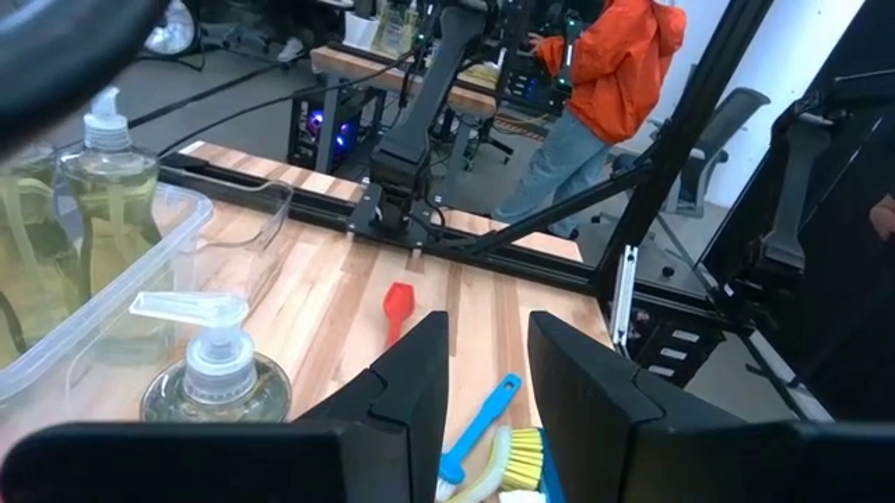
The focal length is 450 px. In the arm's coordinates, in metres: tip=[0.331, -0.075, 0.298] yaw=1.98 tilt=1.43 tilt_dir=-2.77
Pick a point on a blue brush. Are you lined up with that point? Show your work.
Blue brush: pixel (478, 428)
Going straight down, the gripper lands: below the picture
Offset right in the picture ≈ 0.087 m
Offset up in the picture ≈ 0.239 m
Picture right, in the arm's axes = (cos(yaw), sin(yaw)) = (cos(1.98), sin(1.98)) = (-0.398, 0.917)
Picture up, in the arm's axes = (-sin(yaw), cos(yaw)) = (-0.917, -0.398)
Move = offset right × picture right + offset up × picture up = 0.087 × (-0.398, 0.917) + 0.239 × (-0.917, -0.398) = (-0.254, -0.015) m
Goal = tip + move = (0.331, -0.075) + (-0.254, -0.015) = (0.077, -0.090) m
Distance to move = √((-0.254)² + (-0.015)²) = 0.254 m
Lined up (within 0.02 m)? 0.254 ≥ 0.02, so no
